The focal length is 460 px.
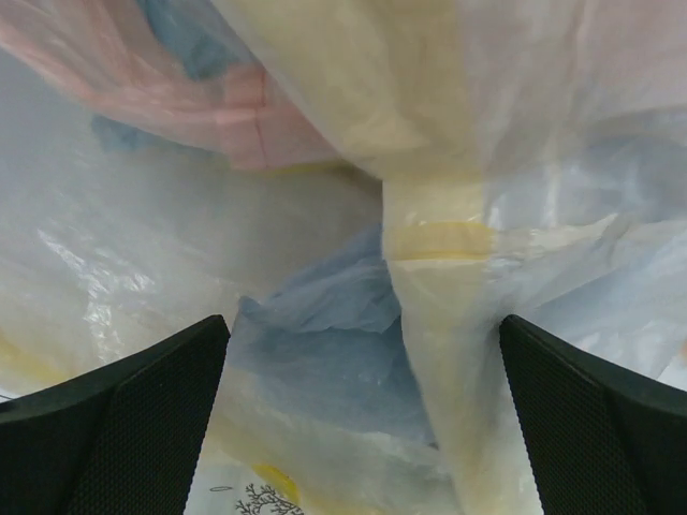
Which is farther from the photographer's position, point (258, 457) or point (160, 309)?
point (160, 309)

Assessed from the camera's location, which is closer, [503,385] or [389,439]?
[503,385]

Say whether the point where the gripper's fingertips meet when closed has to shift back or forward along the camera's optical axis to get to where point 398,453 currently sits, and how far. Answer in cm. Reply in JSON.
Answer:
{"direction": "forward", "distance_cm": 4.4}

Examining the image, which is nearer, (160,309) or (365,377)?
(365,377)

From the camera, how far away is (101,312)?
23.2cm

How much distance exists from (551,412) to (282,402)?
12.8 cm

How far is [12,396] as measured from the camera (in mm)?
216

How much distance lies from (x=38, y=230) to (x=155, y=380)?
198mm

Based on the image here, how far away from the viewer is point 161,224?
0.831ft

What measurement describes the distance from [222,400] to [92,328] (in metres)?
0.076

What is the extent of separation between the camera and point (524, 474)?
171 millimetres

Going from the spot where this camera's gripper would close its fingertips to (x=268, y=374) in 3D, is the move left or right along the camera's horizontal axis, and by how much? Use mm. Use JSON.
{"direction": "left", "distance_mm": 40}

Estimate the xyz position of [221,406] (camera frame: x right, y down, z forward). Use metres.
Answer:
(-0.053, 0.066, 0.206)

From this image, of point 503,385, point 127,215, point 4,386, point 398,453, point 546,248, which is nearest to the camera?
point 546,248

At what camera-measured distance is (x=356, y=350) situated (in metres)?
0.200

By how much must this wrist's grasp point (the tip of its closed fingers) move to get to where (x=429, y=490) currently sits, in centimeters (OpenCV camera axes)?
(2.8, 7.5, 3.5)

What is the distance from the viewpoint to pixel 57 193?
26.3 cm

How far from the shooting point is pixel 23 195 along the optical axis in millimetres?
262

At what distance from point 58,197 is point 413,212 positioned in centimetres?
22.5

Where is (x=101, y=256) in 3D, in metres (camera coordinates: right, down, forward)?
(-0.125, 0.000, 0.247)

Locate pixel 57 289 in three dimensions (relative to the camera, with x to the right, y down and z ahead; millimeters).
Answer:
(-143, 16, 238)

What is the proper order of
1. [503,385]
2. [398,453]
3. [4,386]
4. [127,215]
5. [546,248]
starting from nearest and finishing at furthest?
[546,248], [503,385], [398,453], [4,386], [127,215]

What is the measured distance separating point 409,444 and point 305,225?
0.122 meters

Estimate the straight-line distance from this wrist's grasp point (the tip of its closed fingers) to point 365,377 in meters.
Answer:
0.061

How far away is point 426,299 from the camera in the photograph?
5.04 inches

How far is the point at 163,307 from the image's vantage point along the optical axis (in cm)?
23.0

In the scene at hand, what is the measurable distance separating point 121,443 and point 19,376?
6.67 inches
